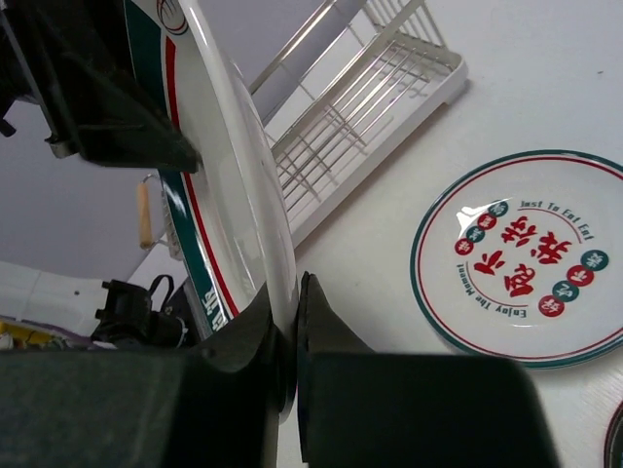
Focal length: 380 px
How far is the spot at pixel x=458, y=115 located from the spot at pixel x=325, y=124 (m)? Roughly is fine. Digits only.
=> 0.23
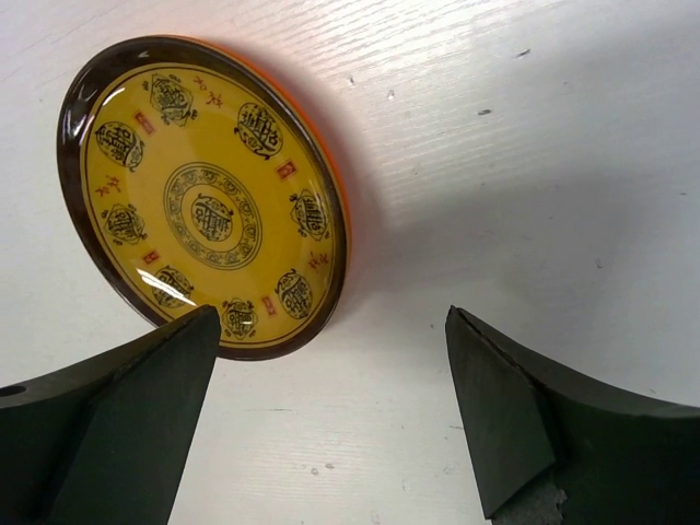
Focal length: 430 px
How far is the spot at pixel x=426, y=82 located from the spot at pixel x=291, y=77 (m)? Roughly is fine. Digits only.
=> 0.05
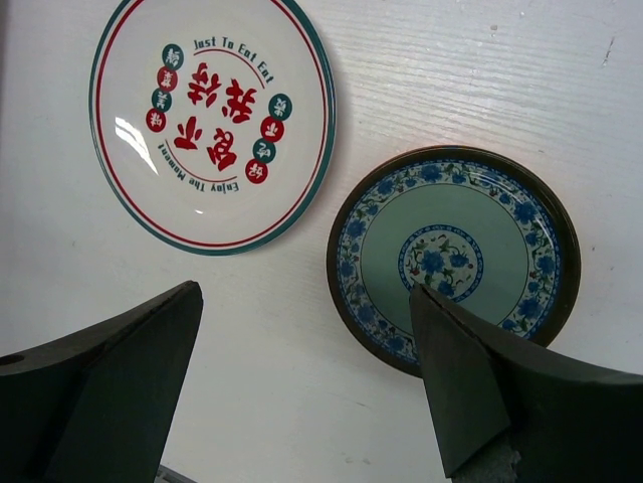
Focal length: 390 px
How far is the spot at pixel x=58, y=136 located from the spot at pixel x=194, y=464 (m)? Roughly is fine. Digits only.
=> 0.33
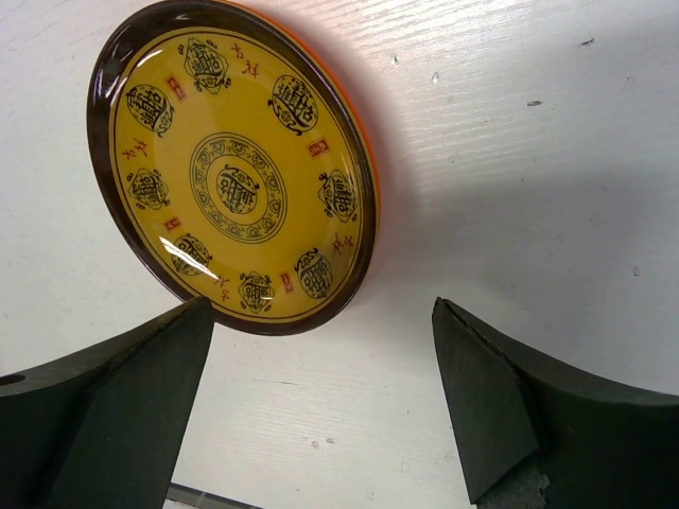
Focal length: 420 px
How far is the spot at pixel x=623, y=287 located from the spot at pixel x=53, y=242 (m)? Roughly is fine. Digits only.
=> 0.34
